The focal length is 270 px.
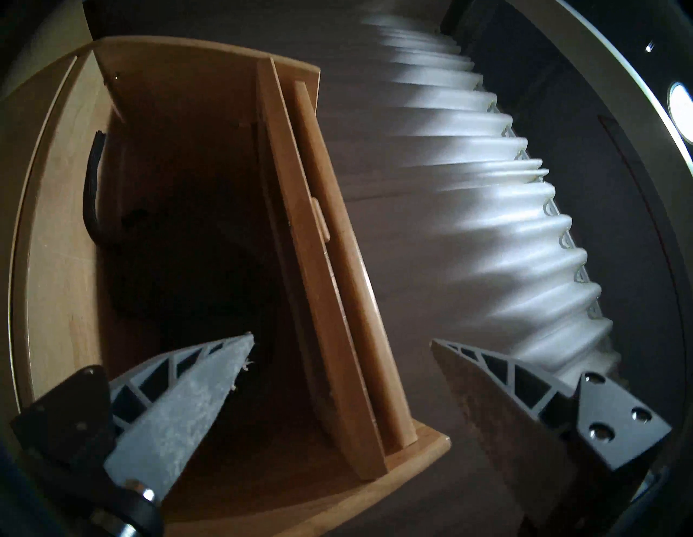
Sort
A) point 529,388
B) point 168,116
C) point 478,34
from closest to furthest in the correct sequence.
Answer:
point 529,388, point 168,116, point 478,34

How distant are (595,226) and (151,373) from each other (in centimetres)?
227.5

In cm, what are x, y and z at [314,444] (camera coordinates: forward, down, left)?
(23.6, 17.0, 2.7)

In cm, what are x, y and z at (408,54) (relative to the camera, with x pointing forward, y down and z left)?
(174.5, -156.6, -48.8)

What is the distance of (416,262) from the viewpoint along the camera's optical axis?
119.9 centimetres

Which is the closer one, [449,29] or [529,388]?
[529,388]

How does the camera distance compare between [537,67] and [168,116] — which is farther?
[537,67]

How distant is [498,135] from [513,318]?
4.462 ft

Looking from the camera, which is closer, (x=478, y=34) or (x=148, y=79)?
(x=148, y=79)

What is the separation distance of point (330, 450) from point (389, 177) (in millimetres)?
1251

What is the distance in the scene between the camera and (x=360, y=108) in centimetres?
140.7

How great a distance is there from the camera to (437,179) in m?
1.358

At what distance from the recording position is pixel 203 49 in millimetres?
213

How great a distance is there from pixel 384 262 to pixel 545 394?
110.7 centimetres

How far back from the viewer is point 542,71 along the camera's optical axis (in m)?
1.627

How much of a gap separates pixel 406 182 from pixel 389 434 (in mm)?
1266

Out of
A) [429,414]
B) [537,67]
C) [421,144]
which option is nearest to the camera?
[429,414]

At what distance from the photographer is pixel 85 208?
0.538 ft

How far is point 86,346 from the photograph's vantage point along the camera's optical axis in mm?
139

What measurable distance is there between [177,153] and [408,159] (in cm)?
126.6

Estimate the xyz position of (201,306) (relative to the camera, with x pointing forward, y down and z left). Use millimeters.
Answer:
(245, 39, 136)

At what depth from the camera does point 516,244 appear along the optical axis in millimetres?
1387

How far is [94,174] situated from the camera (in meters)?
0.175
